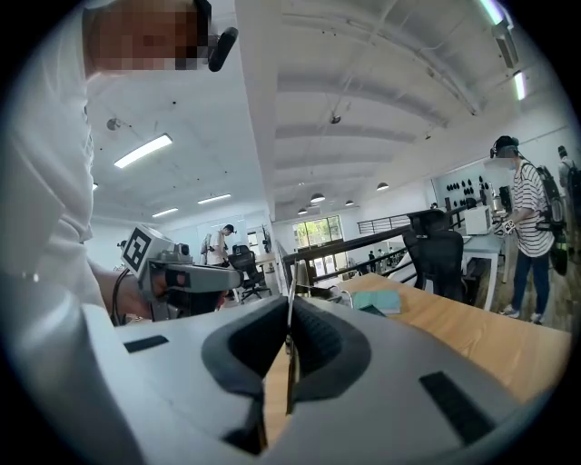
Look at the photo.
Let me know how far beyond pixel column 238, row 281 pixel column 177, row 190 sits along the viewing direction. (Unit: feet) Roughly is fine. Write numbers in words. fourteen feet
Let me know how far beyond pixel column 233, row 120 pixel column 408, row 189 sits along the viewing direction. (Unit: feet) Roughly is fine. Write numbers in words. eight feet
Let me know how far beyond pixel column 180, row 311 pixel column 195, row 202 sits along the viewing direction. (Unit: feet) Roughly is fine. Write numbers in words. sixteen feet
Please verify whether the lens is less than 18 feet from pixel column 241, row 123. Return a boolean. true
